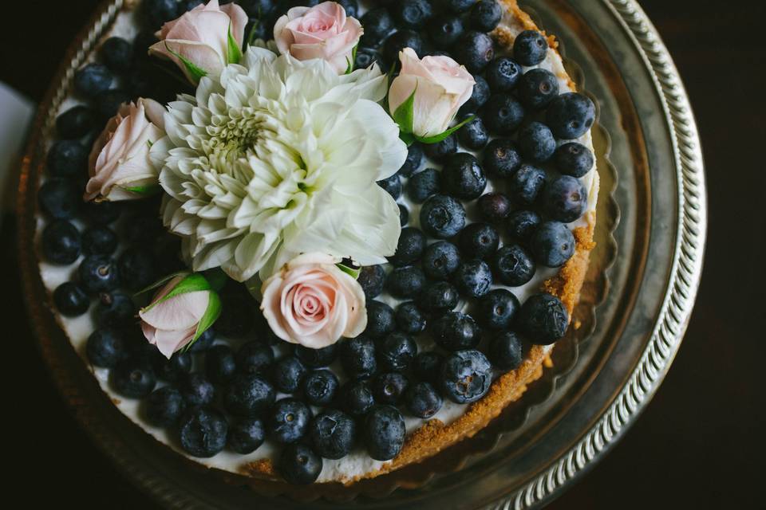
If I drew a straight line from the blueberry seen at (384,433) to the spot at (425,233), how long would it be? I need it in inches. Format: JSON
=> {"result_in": 2.6}
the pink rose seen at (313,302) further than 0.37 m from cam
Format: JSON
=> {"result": false}
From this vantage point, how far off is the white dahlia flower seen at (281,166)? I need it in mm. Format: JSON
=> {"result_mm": 269}
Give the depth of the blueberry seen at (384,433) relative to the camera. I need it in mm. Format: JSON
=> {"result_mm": 310}
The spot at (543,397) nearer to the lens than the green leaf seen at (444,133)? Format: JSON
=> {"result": false}
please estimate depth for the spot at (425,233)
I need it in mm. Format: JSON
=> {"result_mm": 322}
